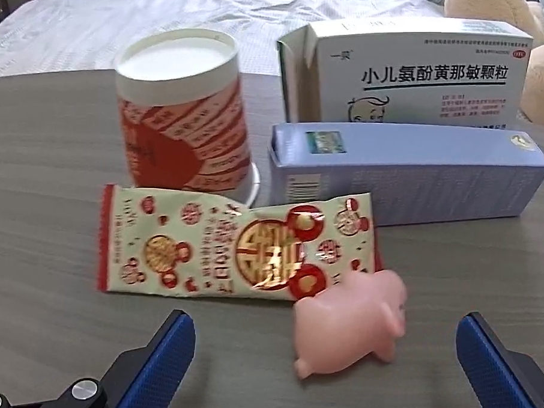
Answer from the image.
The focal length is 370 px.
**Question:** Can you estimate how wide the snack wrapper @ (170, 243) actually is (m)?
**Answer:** around 0.038 m

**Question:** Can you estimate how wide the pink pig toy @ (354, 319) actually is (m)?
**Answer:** around 0.041 m

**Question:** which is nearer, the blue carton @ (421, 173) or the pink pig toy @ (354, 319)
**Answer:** the pink pig toy

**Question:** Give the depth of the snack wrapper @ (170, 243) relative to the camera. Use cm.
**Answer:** around 14.7 cm

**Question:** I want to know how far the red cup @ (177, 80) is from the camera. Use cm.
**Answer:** around 11.9 cm

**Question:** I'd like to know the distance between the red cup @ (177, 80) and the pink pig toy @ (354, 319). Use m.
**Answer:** around 0.106 m

